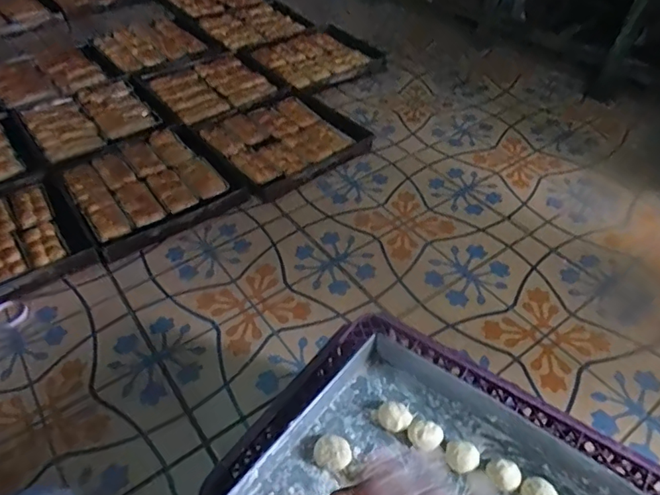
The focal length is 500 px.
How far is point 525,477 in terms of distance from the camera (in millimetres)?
657

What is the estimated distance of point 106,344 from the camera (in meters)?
1.177

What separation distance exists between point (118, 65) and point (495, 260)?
1.848 metres

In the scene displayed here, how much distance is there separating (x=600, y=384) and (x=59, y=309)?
1.295 metres

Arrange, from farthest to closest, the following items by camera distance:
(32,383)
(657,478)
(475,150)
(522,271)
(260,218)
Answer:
(475,150) > (260,218) > (522,271) > (32,383) > (657,478)

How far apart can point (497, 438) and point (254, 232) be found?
91.6cm

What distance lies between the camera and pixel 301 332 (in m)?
1.187

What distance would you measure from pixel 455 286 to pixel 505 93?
3.428ft

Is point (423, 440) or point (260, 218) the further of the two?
point (260, 218)

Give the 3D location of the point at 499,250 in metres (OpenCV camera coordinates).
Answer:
(0.465, 0.008, 1.339)

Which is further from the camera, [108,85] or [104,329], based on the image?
[108,85]

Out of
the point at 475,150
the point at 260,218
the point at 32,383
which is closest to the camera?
the point at 32,383

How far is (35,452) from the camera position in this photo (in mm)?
1027

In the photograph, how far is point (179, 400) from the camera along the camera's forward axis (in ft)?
3.538

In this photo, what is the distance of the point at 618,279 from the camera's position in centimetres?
128.0

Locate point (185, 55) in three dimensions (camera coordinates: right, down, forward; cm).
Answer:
(-60.2, -80.3, 211.7)

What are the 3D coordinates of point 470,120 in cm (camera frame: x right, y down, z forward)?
(50.9, -46.1, 179.3)

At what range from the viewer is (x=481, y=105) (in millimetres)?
1866

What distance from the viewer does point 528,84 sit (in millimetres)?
1990

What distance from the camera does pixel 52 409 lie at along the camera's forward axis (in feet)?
3.559

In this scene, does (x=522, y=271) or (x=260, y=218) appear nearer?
(x=522, y=271)

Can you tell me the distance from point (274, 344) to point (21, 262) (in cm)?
72.5

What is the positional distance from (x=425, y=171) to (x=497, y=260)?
1.428 ft
